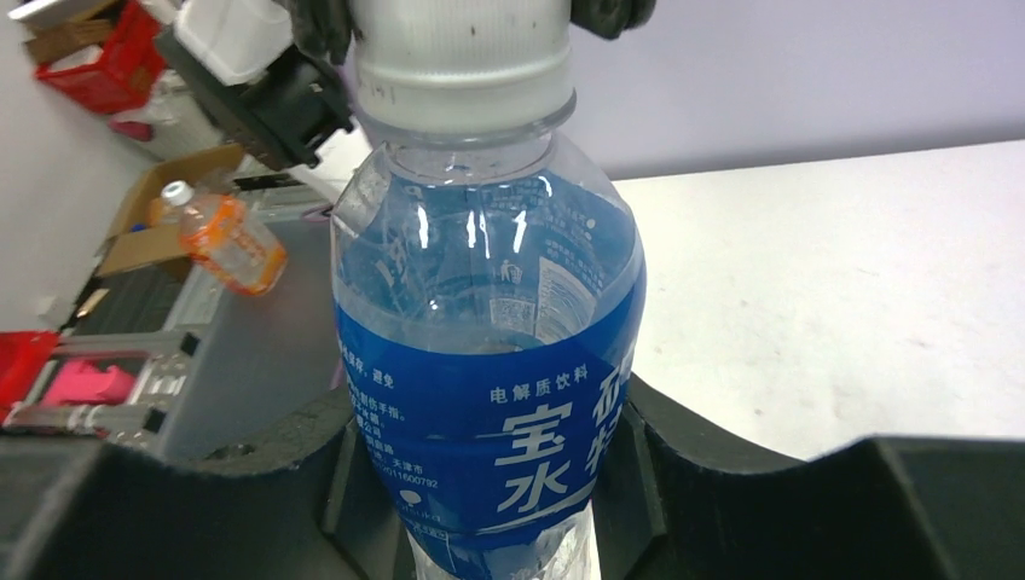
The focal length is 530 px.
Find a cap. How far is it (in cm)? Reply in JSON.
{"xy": [461, 59], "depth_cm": 6.6}
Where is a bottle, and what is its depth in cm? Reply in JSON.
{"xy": [488, 254], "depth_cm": 7.6}
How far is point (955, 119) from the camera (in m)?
0.66
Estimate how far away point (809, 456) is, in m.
0.53
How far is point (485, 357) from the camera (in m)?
0.07
